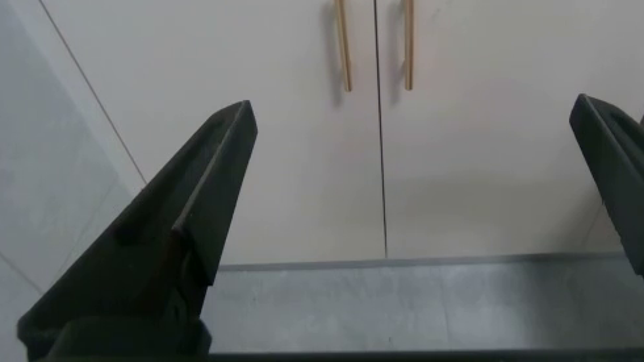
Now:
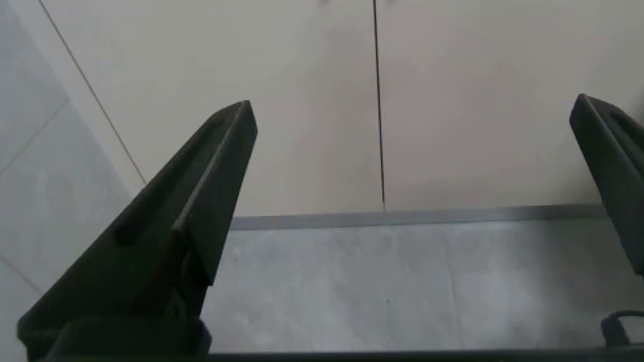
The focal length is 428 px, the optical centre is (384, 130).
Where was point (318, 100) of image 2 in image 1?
[330, 176]
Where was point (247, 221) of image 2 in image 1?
[262, 266]
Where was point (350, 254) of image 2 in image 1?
[356, 294]
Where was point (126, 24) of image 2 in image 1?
[170, 123]
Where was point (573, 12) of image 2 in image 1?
[548, 110]
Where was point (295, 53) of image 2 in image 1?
[311, 142]
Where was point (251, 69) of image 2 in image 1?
[274, 154]
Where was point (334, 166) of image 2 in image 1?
[343, 225]
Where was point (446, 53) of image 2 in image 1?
[440, 141]
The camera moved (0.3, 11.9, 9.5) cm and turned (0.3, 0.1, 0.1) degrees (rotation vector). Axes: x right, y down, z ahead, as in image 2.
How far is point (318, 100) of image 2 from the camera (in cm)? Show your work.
In image 1: (330, 176)
Lens distortion: small
With the camera's turn undone = (330, 176) rotated by (-0.3, -0.1, -0.1) degrees = (329, 178)
Disparity in y = 178 - 100 = 78 px
Pixels from centre = 178 - 130 = 48 px
Depth = (focal length * move down - pixels from centre * move ahead) / disparity = (428 * 11.9 - 48 * 9.5) / 78 = (5093.2 - 456) / 78 = 4637.2 / 78 = 59.5 cm
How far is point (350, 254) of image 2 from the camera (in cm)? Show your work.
In image 1: (356, 294)
Lens distortion: small
With the camera's turn undone = (356, 294) rotated by (-0.3, -0.1, -0.1) degrees = (355, 297)
Disparity in y = 297 - 254 = 43 px
Pixels from centre = 297 - 130 = 167 px
Depth = (focal length * move down - pixels from centre * move ahead) / disparity = (428 * 11.9 - 167 * 9.5) / 43 = (5093.2 - 1586.5) / 43 = 3506.7 / 43 = 81.6 cm
